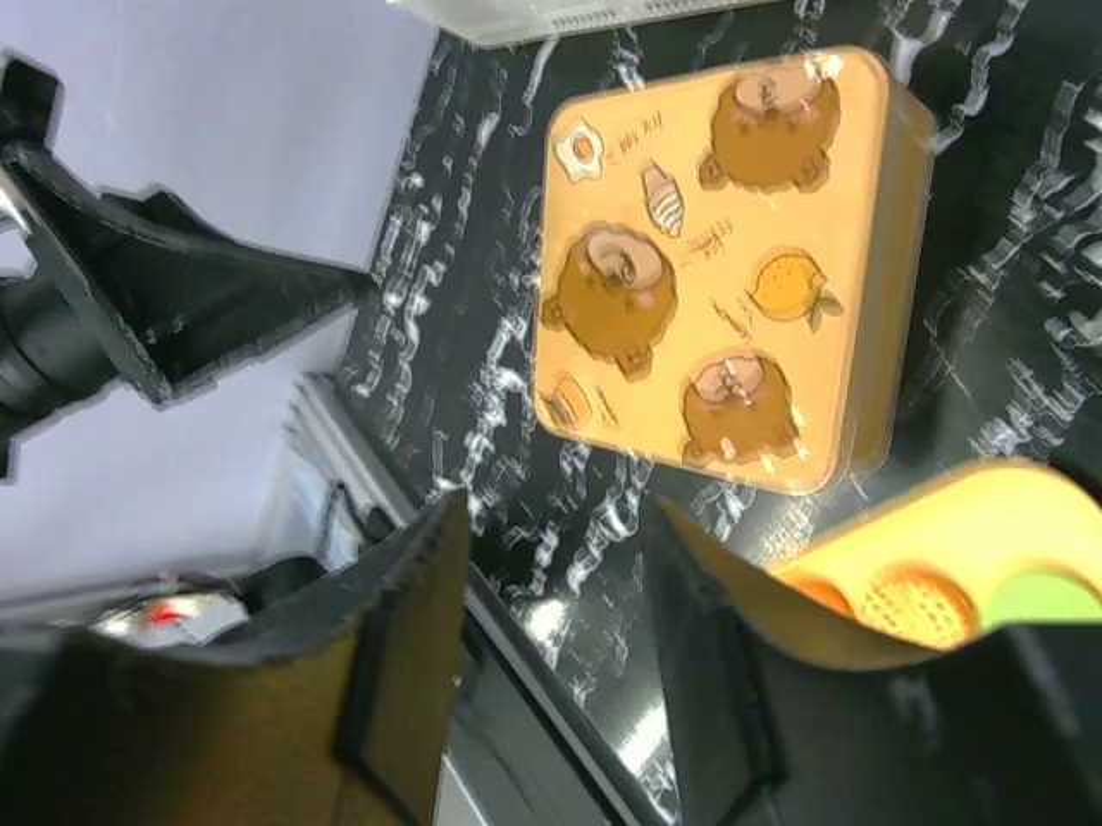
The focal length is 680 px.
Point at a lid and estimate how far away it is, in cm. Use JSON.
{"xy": [710, 198], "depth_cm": 30.5}
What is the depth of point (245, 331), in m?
0.268
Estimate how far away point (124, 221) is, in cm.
24.8
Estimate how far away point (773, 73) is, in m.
0.280
